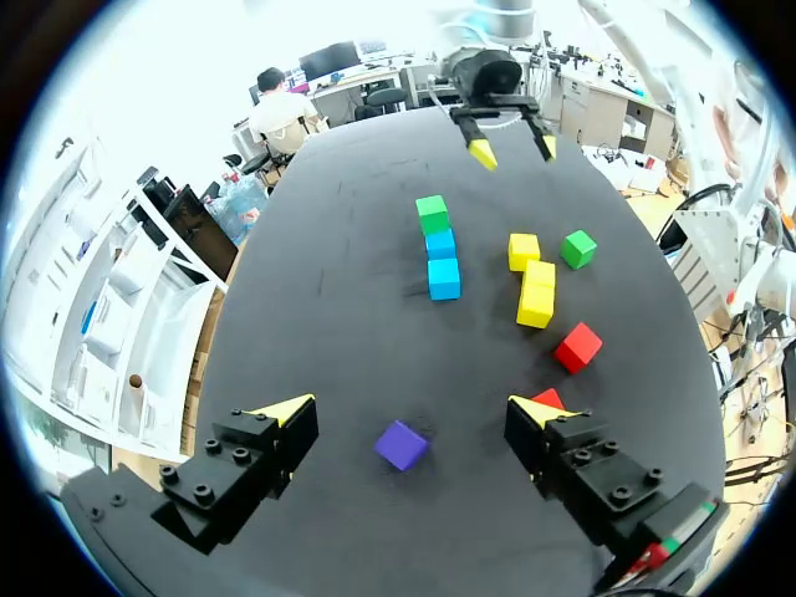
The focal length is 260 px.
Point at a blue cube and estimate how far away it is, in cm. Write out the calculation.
Position in the image: (443, 270)
Edge pixels: (442, 260), (446, 299)
Size in pixels = sqrt((446 - 442)**2 + (299 - 260)**2) = 39 px
Real size ~ 3.9 cm
Distance from the camera = focal length * real size / size in pixels = 260 * 3.9 / 39 = 26.0 cm
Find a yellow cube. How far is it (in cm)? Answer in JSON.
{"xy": [524, 245], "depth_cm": 25.7}
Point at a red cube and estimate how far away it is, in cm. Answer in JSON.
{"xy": [581, 345], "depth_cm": 19.1}
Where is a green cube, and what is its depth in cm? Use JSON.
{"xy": [578, 248], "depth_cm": 24.4}
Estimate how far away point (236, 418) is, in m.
0.066
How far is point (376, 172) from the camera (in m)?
0.444
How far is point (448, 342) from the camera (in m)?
0.249
